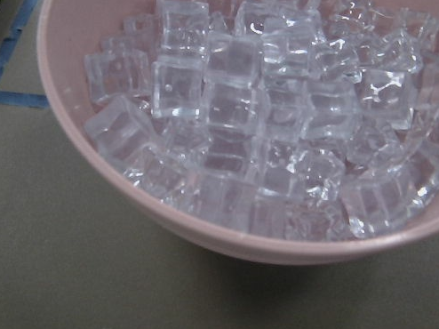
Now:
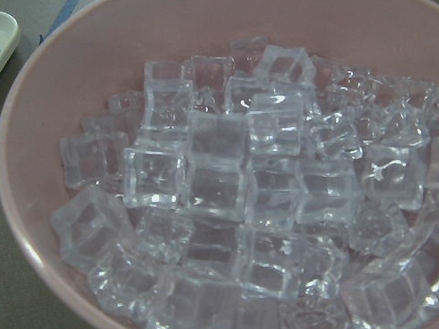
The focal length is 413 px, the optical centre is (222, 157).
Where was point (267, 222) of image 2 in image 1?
[276, 136]
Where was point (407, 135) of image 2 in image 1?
[403, 61]
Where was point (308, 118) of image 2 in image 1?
[314, 44]
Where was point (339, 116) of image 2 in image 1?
[342, 42]
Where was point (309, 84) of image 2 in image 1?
[315, 11]
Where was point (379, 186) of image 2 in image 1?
[375, 106]
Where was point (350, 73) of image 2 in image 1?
[352, 4]
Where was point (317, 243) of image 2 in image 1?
[320, 154]
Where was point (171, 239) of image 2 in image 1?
[191, 149]
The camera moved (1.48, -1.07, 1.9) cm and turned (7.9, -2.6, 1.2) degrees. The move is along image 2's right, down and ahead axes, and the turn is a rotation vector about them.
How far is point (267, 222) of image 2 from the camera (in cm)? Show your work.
Same point in image 1: (276, 136)
Lens distortion: small
With the camera's turn undone = (276, 136) rotated by (-7.9, 2.6, -1.2) degrees = (296, 192)
Disparity in y = 192 - 222 = -30 px
Pixels from centre = 192 - 157 = 35 px
Depth = (focal length * move down - pixels from centre * move ahead) / disparity = (413 * (-1.07) - 35 * 1.9) / (-30) = (-441.91 - 66.5) / (-30) = -508.41 / (-30) = 16.9 cm
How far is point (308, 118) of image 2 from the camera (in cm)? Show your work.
Same point in image 1: (314, 44)
Lens distortion: small
With the camera's turn undone = (314, 44) rotated by (-7.9, 2.6, -1.2) degrees = (329, 100)
Disparity in x = 329 - 308 = 21 px
Pixels from centre = 329 - 222 = 107 px
Depth = (focal length * move right - pixels from centre * move ahead) / disparity = (413 * 1.48 - 107 * 1.9) / 21 = (611.24 - 203.3) / 21 = 407.94 / 21 = 19.4 cm
